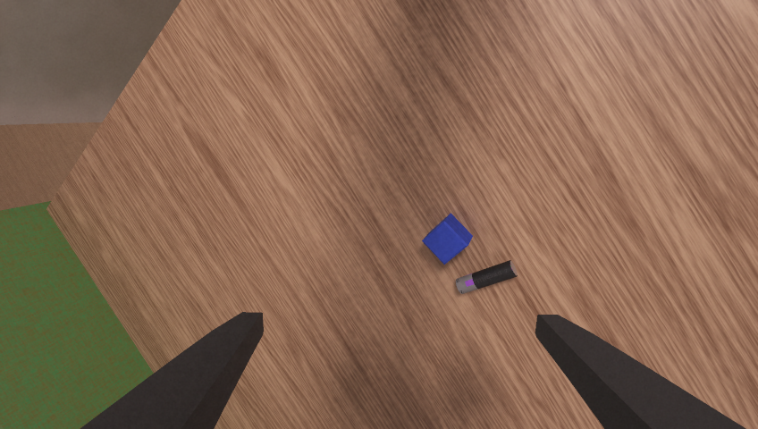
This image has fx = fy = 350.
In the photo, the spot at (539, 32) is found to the right of the gripper.
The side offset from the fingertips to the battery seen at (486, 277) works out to 0.084 m right.
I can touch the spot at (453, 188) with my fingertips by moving 0.058 m right, 0.021 m up and 0.181 m forward.
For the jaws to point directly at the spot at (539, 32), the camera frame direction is up.
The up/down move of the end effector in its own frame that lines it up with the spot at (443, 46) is 0.132 m up.
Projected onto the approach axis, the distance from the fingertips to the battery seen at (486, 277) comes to 0.159 m.
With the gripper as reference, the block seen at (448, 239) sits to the right.
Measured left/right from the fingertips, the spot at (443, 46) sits 0.044 m right.
